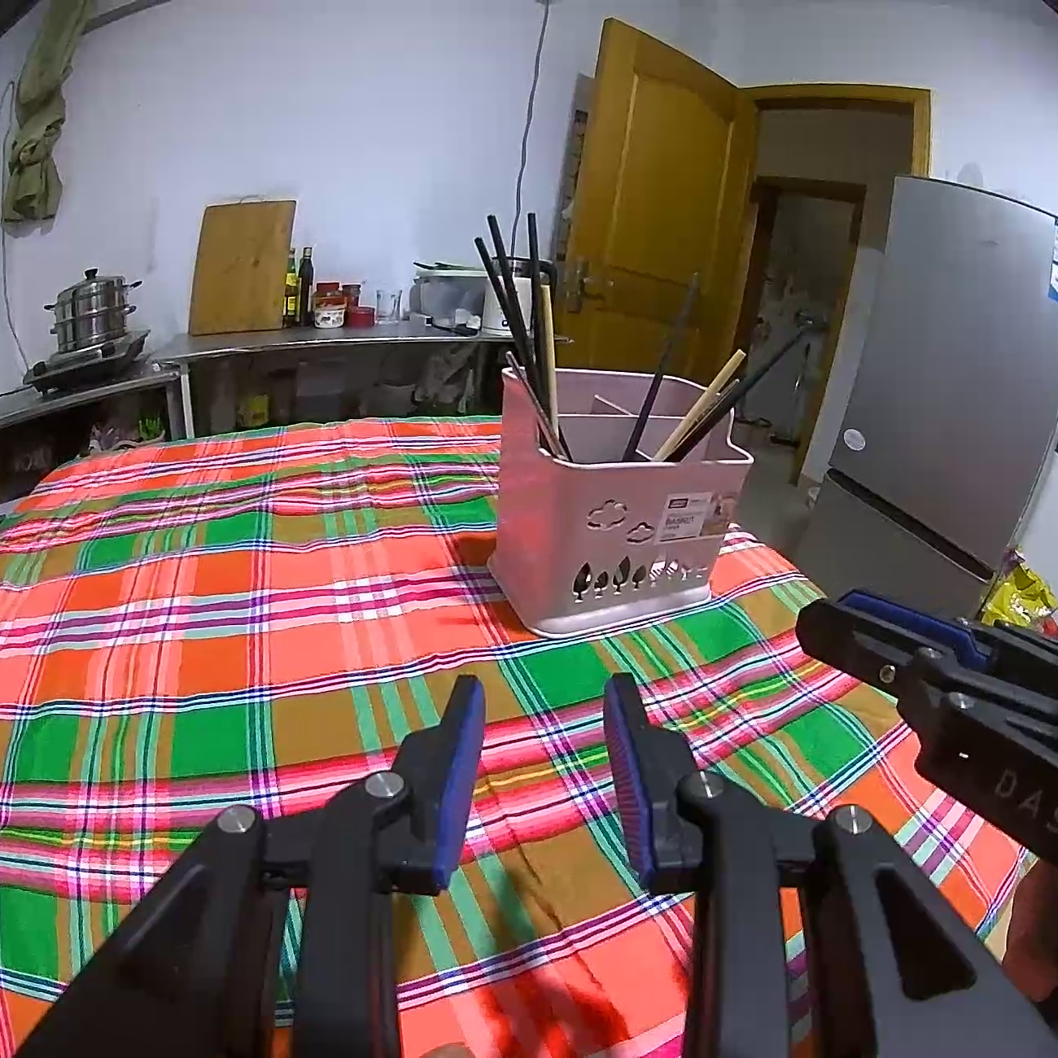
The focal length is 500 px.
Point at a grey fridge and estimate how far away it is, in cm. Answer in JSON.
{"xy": [953, 420], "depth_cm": 73.1}
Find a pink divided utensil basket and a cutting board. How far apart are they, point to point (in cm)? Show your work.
Pink divided utensil basket: at (600, 545), depth ~ 27.8 cm
Cutting board: at (238, 284), depth ~ 115.3 cm
Difference across the image ~ 126.4 cm
Depth difference = 115.3 - 27.8 = 87.5 cm
Total distance = sqrt(difference across the image**2 + depth difference**2) = sqrt(126.4**2 + 87.5**2) = 153.7 cm
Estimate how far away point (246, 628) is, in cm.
25.7
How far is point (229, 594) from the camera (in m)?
0.279
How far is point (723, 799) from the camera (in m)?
0.072
